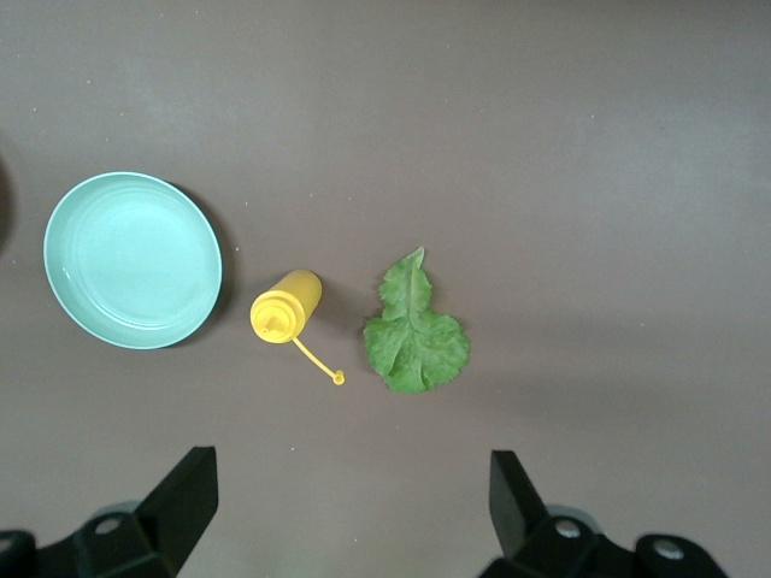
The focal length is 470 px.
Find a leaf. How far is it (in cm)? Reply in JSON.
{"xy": [416, 346], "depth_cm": 54.1}
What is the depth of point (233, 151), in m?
0.512
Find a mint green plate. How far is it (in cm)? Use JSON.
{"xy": [133, 258], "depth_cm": 53.2}
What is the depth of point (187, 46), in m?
0.491
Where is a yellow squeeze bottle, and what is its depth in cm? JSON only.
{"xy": [280, 313], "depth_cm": 39.2}
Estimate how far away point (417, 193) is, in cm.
51.9
